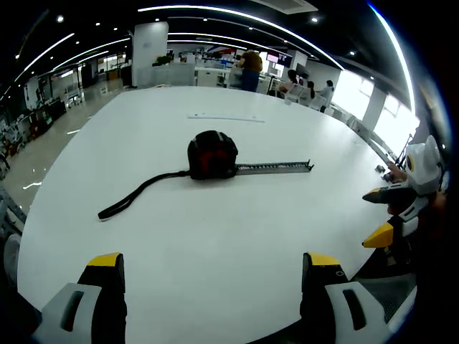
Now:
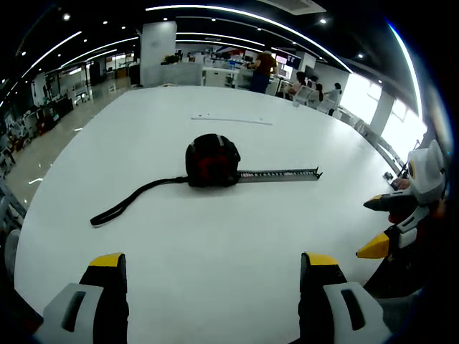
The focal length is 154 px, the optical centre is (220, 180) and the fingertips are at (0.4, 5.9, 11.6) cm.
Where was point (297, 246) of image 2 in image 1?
[295, 239]
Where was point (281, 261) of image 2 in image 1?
[280, 255]
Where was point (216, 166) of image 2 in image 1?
[216, 160]
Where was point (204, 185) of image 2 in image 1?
[205, 178]
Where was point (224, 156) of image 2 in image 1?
[223, 150]
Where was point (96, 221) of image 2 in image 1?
[104, 215]
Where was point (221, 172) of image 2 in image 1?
[220, 165]
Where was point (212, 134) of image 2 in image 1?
[212, 130]
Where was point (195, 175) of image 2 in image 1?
[197, 169]
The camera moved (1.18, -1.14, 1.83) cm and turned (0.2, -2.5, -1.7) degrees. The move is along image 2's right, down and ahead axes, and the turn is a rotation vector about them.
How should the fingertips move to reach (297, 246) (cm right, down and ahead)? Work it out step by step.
Same point in image 1: (295, 239)
Lens distortion: too large to triangulate
Estimated depth ≈ 20.4 cm
Right of the camera ≈ 12.1 cm
Down from the camera ≈ 10.3 cm
From the fingertips = (right, down, depth) - fingertips = (12.1, 10.3, 20.4) - (0.4, 5.9, 11.6) = (11.7, 4.4, 8.8) cm
Is that point where the fingertips would close? no
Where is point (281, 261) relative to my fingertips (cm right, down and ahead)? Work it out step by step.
Same point in image 1: (280, 255)
Lens distortion: too large to triangulate
Estimated depth ≈ 18.5 cm
Right of the camera ≈ 8.7 cm
Down from the camera ≈ 11.5 cm
From the fingertips = (right, down, depth) - fingertips = (8.7, 11.5, 18.5) - (0.4, 5.9, 11.6) = (8.3, 5.6, 6.9) cm
Is that point where the fingertips would close? no
